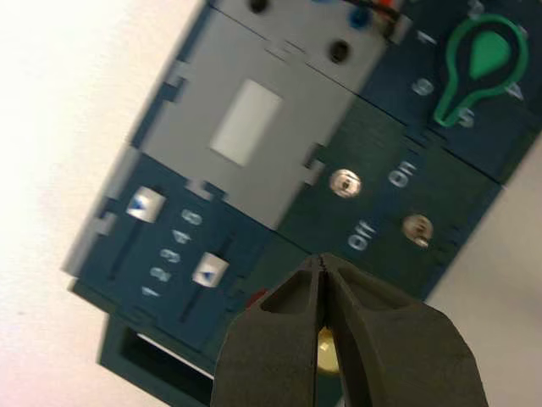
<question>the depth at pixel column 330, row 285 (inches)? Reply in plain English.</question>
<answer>Pixel column 330, row 285 sits 4.6in from the camera.</answer>
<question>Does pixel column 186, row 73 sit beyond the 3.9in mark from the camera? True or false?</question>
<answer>True.</answer>
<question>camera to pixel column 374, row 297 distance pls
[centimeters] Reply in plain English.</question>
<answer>The z-distance from the camera to pixel column 374, row 297 is 9.3cm.</answer>
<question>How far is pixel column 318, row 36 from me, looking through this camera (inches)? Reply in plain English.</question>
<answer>The estimated depth of pixel column 318, row 36 from the camera is 8.7in.</answer>
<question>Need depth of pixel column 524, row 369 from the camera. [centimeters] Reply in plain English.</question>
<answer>Seen from the camera, pixel column 524, row 369 lies at a depth of 31.3cm.</answer>
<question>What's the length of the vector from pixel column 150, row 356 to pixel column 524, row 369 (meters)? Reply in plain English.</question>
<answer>The distance separating pixel column 150, row 356 and pixel column 524, row 369 is roughly 0.322m.</answer>
